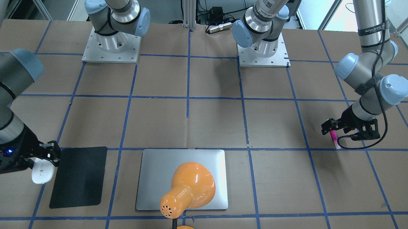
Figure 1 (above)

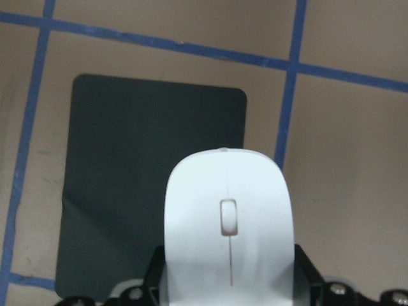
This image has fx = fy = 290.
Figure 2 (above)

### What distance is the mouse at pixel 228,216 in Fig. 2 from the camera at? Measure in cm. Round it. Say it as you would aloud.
thirteen centimetres

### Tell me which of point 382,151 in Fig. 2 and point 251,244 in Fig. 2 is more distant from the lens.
point 382,151 in Fig. 2

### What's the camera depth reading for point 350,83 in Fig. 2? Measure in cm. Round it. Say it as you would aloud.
twenty-seven centimetres

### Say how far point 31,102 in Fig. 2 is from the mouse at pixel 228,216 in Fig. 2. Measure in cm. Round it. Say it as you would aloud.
twenty-three centimetres

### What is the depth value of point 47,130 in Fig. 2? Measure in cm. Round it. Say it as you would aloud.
twenty-seven centimetres

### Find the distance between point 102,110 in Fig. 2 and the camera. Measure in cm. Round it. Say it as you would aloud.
twenty-seven centimetres

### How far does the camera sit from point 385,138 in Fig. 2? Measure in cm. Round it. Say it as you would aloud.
twenty-seven centimetres

